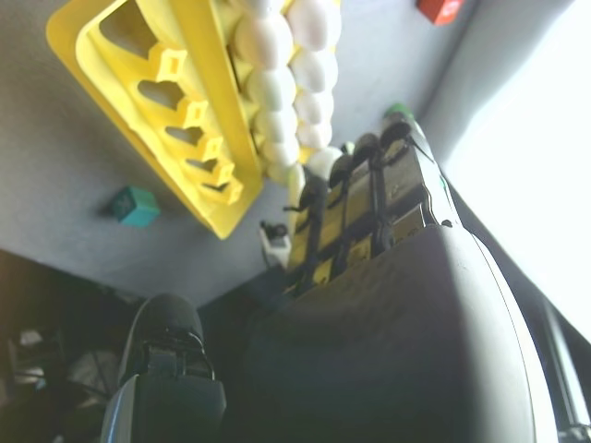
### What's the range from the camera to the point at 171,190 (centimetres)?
The range from the camera to the point at 171,190 is 31.2 centimetres.

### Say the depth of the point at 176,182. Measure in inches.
In this image, the depth of the point at 176,182 is roughly 10.2 inches.

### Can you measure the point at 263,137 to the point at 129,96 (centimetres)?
Measured point to point, the point at 263,137 and the point at 129,96 are 11.6 centimetres apart.

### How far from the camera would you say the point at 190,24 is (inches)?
Seen from the camera, the point at 190,24 lies at a depth of 7.5 inches.

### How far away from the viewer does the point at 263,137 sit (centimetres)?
The depth of the point at 263,137 is 28.9 centimetres.

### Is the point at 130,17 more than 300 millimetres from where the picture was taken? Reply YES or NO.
NO.

